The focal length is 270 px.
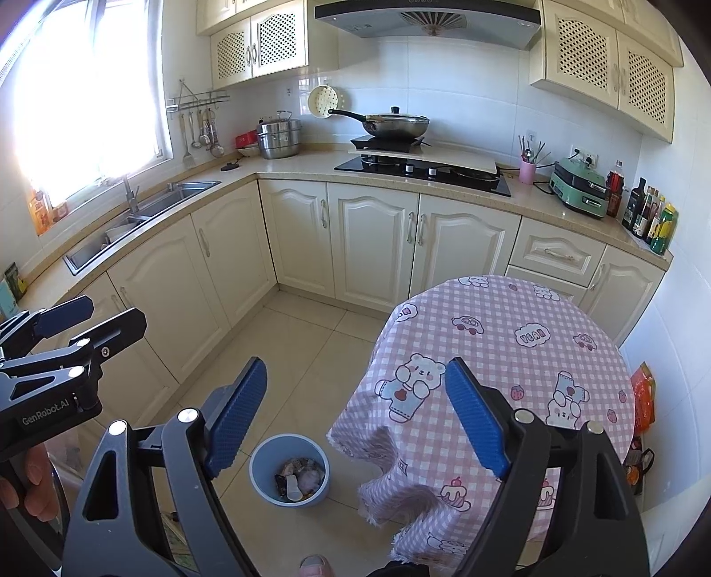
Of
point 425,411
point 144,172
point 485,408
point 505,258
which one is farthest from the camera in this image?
point 144,172

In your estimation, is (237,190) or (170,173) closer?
(237,190)

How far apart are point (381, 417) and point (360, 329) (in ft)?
3.512

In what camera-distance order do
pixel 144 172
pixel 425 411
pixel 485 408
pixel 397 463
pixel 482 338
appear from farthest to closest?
pixel 144 172, pixel 482 338, pixel 425 411, pixel 397 463, pixel 485 408

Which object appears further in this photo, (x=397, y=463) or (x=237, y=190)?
(x=237, y=190)

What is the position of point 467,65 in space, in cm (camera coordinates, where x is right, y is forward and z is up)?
(57.1, 96.2, 114.0)

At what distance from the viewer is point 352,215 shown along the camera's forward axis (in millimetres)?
1163

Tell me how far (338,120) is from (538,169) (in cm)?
118.9

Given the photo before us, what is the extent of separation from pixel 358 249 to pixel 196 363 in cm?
96.6

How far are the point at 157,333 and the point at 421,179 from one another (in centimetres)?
124.0

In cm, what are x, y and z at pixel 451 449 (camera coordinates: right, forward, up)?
(13.5, 31.8, -22.6)

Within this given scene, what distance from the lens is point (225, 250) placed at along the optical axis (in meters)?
1.179

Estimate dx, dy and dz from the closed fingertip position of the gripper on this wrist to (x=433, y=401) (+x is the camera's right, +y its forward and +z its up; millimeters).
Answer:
(120, 256, -137)

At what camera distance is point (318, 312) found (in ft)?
5.126

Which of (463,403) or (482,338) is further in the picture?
(482,338)

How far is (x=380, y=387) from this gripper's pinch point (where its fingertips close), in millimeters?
314

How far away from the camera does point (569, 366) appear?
0.400m

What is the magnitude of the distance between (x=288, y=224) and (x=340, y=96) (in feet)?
2.714

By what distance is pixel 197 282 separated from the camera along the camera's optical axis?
1.061 m

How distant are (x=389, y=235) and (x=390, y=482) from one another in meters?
0.960

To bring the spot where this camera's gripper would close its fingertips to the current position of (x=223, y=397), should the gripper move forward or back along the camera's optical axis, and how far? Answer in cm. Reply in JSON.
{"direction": "back", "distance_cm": 4.2}

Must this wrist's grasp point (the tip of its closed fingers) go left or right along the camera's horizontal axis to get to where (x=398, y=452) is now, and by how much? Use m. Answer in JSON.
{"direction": "right", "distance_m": 0.060}

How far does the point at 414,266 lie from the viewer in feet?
3.898

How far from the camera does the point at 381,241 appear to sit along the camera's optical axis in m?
1.186

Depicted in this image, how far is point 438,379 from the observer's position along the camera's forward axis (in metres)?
0.417

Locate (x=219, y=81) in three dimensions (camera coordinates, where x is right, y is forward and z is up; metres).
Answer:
(-0.862, 1.205, 1.321)

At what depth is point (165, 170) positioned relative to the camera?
1204 millimetres
